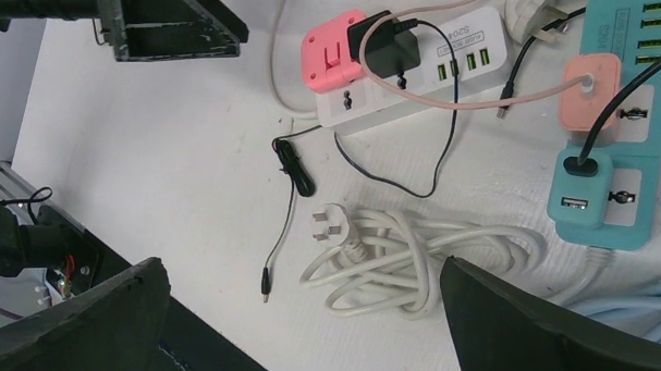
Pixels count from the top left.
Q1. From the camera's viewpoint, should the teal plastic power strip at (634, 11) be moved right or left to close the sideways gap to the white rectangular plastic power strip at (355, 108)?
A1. left

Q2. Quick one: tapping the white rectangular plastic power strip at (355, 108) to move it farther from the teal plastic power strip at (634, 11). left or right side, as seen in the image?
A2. right

